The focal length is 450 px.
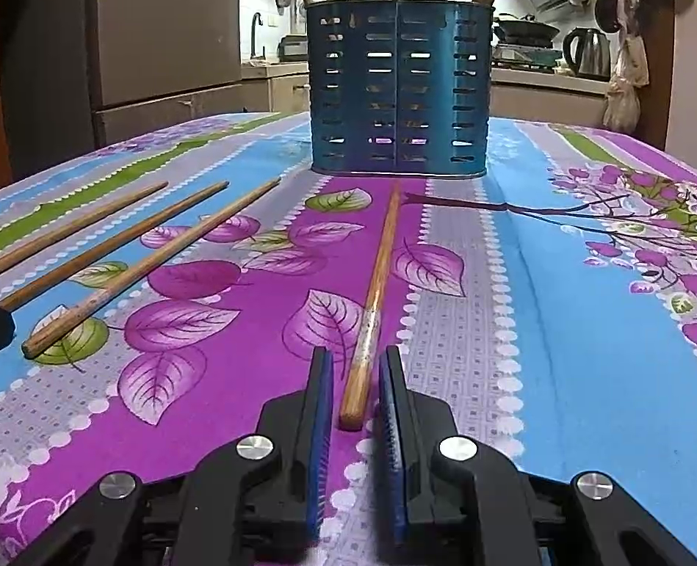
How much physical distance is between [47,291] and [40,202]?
0.620 feet

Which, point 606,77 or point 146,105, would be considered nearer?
point 146,105

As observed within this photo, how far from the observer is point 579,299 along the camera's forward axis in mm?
172

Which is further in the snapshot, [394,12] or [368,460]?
[394,12]

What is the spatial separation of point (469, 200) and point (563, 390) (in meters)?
0.188

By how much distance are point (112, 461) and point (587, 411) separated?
0.133 meters

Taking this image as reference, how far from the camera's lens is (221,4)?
1.005 m

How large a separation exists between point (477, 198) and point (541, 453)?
0.714ft

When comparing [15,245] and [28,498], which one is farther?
[15,245]

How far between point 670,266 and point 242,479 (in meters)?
0.224

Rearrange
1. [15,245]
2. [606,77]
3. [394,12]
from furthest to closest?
[606,77], [394,12], [15,245]

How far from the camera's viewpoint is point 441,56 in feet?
0.985

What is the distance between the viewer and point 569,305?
6.59 inches

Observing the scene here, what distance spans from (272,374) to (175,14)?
1024 mm

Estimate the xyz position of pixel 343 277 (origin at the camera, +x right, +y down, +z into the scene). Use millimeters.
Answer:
(-2, -3, 196)

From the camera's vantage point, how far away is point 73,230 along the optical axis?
25.3 cm

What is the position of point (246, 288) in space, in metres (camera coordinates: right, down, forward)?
(-0.043, 0.003, 0.188)

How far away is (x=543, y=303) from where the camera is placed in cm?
17.0

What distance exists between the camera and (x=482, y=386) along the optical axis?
0.131m

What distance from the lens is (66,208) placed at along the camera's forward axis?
298mm

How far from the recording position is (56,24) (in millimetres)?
676

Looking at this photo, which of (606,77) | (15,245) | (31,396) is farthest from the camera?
(606,77)

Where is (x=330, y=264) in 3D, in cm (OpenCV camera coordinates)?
(-0.8, -0.8, 20.8)
